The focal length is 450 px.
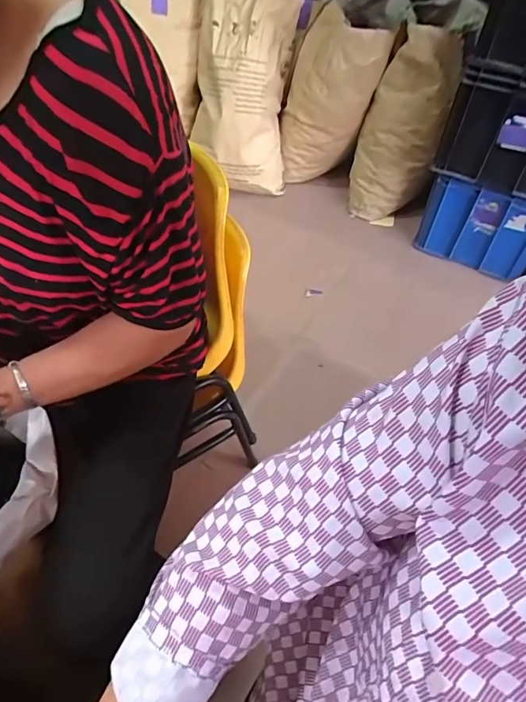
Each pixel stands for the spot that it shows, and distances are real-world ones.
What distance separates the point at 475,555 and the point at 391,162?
152.8cm

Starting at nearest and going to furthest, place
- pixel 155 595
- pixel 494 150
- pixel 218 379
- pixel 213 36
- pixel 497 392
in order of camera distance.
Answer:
pixel 497 392 < pixel 155 595 < pixel 218 379 < pixel 494 150 < pixel 213 36

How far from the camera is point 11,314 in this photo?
0.528 meters

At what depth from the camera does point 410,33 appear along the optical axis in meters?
1.215

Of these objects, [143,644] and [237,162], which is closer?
[143,644]

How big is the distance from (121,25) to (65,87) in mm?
88

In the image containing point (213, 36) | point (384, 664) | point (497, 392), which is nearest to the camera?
point (497, 392)

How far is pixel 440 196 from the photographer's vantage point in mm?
1418

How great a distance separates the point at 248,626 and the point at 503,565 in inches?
7.34

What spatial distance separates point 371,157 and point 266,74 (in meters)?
0.450

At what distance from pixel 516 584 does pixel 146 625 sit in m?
0.240

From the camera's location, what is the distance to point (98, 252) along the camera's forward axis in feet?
1.514

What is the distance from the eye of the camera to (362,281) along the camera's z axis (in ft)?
5.533

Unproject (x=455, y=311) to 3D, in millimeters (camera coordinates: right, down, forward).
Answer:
(733, -151, 1742)

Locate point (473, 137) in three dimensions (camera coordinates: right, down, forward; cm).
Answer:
(56.7, -57.5, 124.1)

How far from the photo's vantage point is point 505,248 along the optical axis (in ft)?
4.613

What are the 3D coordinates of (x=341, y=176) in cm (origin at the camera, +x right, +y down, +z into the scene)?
(31.3, -69.4, 182.1)

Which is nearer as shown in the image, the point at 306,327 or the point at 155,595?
the point at 155,595

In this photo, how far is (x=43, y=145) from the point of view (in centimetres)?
40.5

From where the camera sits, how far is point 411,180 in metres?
1.493

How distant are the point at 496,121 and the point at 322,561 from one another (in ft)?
4.160

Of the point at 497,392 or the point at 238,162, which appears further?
the point at 238,162

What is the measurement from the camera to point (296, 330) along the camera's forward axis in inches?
68.49
